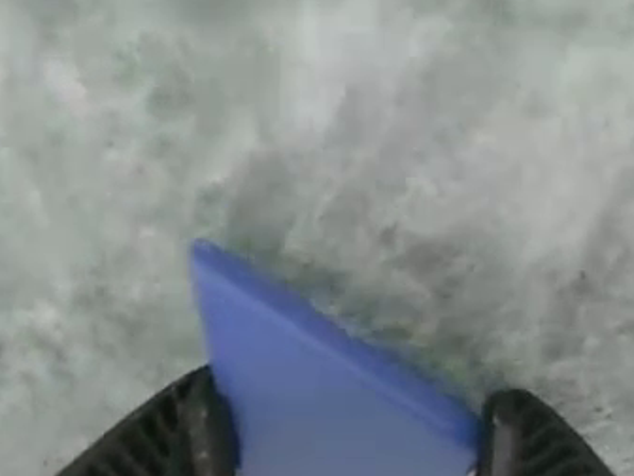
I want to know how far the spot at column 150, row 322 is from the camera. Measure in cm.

About 11.7 centimetres.

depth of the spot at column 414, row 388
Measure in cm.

About 11.2 centimetres.

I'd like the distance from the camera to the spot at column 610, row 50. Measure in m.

About 0.096 metres.

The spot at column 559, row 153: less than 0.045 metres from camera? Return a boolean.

False

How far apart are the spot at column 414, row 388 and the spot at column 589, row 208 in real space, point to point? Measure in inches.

About 1.3 inches.

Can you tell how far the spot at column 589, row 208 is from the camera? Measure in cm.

About 10.4 centimetres.

